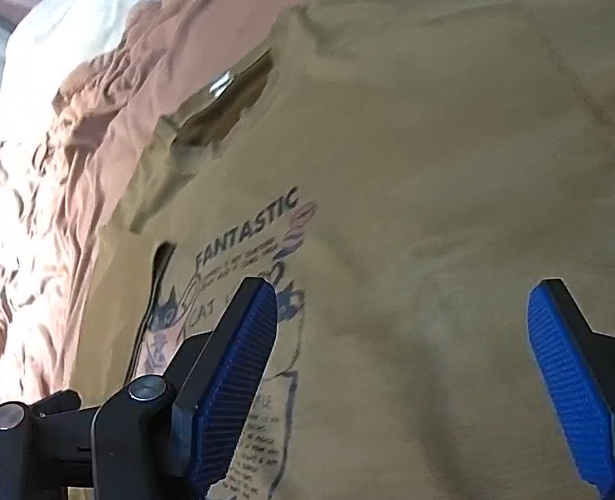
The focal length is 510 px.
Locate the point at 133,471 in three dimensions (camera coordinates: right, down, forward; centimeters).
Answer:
(-2.6, 3.2, 6.9)

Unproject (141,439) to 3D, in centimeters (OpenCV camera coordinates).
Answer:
(-2.6, 2.9, 7.5)

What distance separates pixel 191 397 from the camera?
86 mm

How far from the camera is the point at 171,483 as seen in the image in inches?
2.93

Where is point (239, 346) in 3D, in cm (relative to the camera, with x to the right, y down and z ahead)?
(-1.4, 1.9, 10.3)

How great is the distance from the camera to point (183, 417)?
0.271ft

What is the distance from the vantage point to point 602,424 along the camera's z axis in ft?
0.237

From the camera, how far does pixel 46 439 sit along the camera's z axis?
0.270 ft

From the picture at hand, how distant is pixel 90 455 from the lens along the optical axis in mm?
80

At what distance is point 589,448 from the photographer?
0.249 feet

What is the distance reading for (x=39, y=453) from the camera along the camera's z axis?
0.078 meters

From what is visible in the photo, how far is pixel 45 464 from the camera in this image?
0.257 ft
